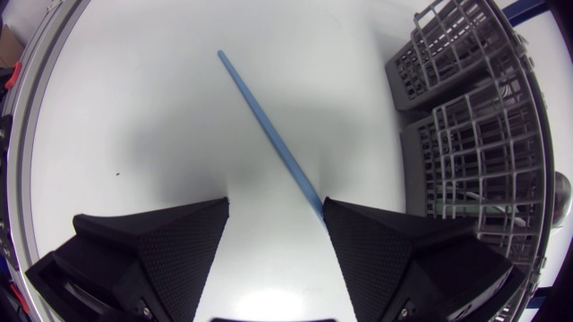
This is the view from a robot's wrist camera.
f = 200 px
From this vantage point, how far off is point (439, 189)? Give it in cm.
Answer: 9.2
Distance from point (186, 196) to point (203, 100)? Give it in cm.
Answer: 6.1
Does point (348, 110) sit beyond the 20 cm mark from the camera? Write 1 for yes and 0 for no.
Answer: 0
Work out how far point (186, 196) is from the camera's viewpoint. Give it in cm.
Answer: 11.1
What's the distance from my viewpoint to point (344, 77)? Give it in cm.
Answer: 13.9
